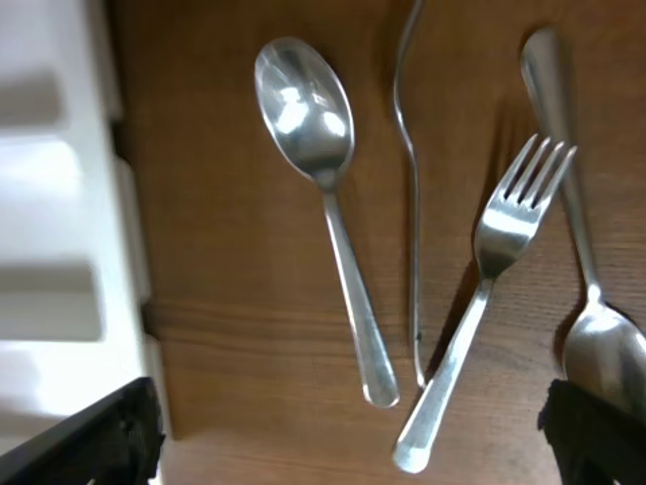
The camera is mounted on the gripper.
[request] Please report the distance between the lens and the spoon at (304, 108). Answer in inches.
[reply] 8.2 inches.
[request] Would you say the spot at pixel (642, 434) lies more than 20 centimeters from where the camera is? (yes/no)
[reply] No.
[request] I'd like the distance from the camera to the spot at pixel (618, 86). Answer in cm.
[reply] 18.6 centimeters.
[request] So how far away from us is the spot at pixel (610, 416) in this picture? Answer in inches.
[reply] 2.8 inches.
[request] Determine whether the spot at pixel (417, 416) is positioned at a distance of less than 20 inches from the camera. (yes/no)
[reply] Yes.
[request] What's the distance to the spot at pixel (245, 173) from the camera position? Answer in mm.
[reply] 239 millimeters.
